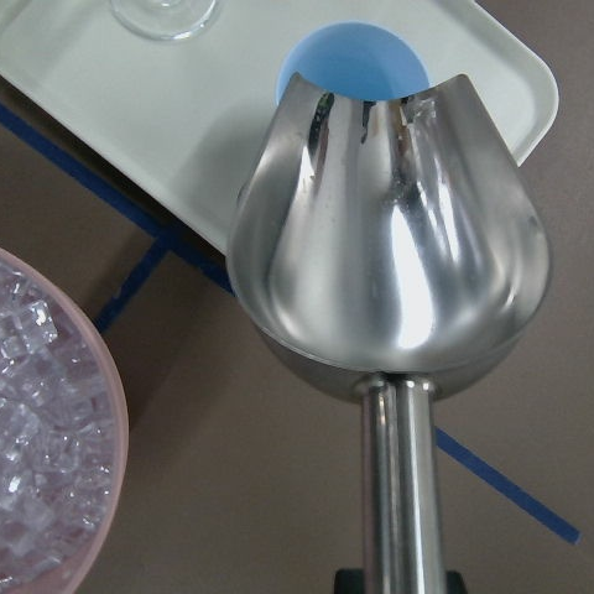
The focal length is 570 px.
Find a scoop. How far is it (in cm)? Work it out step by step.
Location: (389, 253)
Edges: (290, 368), (548, 255)
Apparent span = sqrt((548 - 290)^2 + (368 - 255)^2) = 282 px
Actual span ≈ 8.6 cm
Distance from the camera = focal length * actual span / apparent span = 570 * 8.6 / 282 = 17.4 cm
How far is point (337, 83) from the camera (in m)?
0.282
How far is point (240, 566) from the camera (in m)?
0.346
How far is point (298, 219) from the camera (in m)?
0.177
